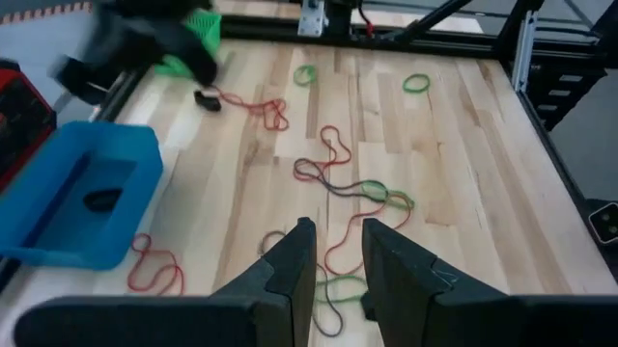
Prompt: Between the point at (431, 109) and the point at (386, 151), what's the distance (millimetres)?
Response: 145 millimeters

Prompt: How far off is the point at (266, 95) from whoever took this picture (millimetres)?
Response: 567 millimeters

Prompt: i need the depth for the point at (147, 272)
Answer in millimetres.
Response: 366 millimeters

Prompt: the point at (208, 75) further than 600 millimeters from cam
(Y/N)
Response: N

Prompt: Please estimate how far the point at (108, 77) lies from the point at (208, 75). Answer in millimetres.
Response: 101 millimeters

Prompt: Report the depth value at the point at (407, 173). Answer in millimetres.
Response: 475 millimeters

